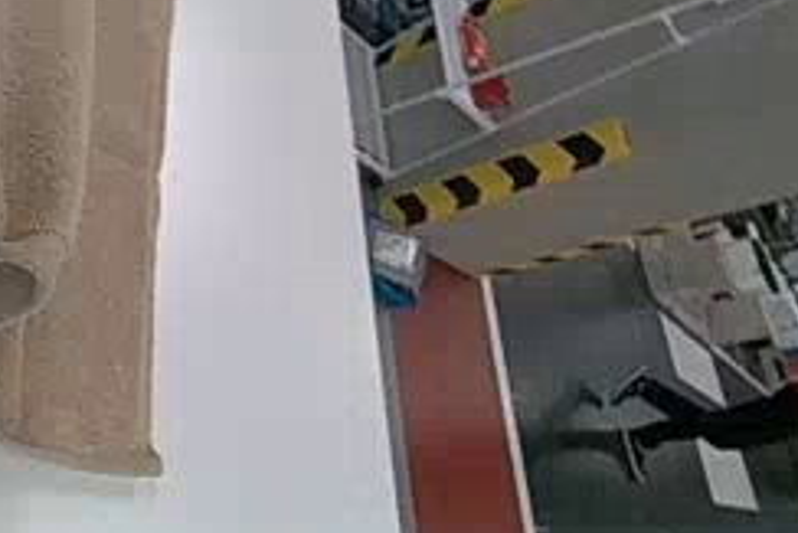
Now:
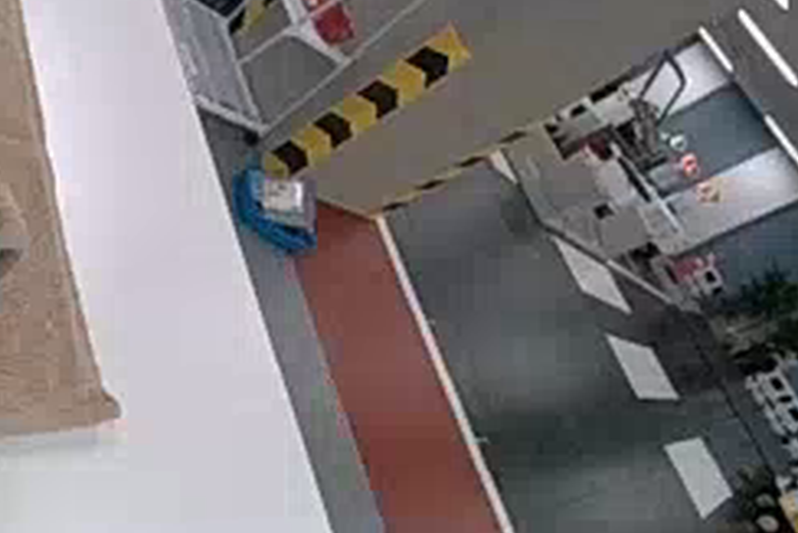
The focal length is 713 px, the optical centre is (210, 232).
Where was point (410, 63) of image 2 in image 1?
[561, 146]
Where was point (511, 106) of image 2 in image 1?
[658, 206]
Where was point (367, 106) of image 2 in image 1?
[503, 177]
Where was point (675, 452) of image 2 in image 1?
out of view
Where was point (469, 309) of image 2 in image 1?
[556, 384]
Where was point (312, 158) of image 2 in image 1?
[432, 215]
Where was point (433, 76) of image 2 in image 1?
[583, 164]
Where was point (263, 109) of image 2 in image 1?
[394, 157]
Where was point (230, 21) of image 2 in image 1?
[378, 53]
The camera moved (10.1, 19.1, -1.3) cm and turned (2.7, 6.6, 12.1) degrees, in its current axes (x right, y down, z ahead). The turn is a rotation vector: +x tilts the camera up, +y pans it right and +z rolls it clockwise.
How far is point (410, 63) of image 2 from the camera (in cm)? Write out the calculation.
In image 1: (561, 146)
Lens distortion: small
Without the rotation = (561, 146) rotated by (-2.7, -6.6, -12.1) degrees = (442, 123)
Disparity in y = 123 - 63 = 60 px
Pixels from centre = 123 - 232 = -109 px
Depth = (focal length * move down - pixels from centre * move ahead) / disparity = (713 * 19.1 - (-109) * (-1.3)) / 60 = (13618.3 - 141.7) / 60 = 13476.6 / 60 = 224.6 cm
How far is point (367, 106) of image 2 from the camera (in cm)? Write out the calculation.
In image 1: (503, 177)
Lens distortion: small
Without the rotation = (503, 177) rotated by (-2.7, -6.6, -12.1) degrees = (397, 163)
Disparity in y = 163 - 106 = 57 px
Pixels from centre = 163 - 232 = -69 px
Depth = (focal length * move down - pixels from centre * move ahead) / disparity = (713 * 19.1 - (-69) * (-1.3)) / 57 = (13618.3 - 89.7) / 57 = 13528.6 / 57 = 237.3 cm
